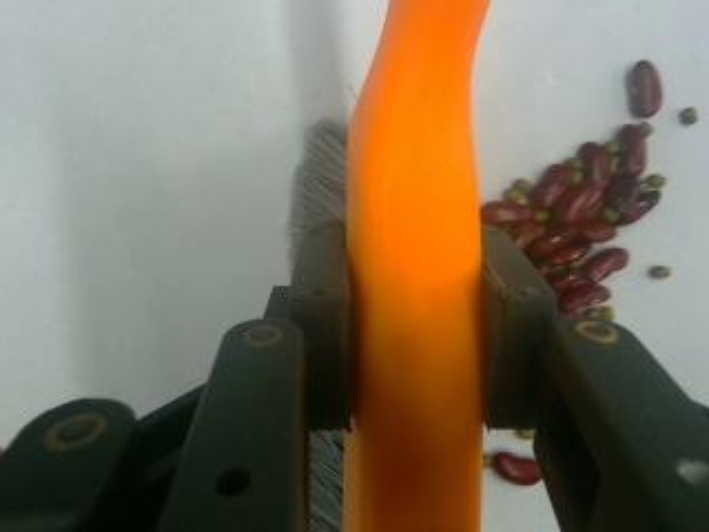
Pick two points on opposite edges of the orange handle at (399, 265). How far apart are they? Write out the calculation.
Actual size ≈ 2.2 cm
Edges: (354, 265), (480, 266)
Size in the image = √((480 - 354)² + (266 - 265)²) = 126 px
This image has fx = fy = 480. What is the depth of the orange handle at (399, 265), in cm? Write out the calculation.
Depth = focal length × actual size / size in the image = 480 × 2.2 / 126 = 8.4 cm
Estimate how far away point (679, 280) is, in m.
0.149
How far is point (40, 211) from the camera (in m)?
0.140
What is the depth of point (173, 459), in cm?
6.4
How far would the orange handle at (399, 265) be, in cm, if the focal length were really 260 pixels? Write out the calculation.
Depth = focal length × actual size / size in the image = 260 × 2.2 / 126 = 4.5 cm
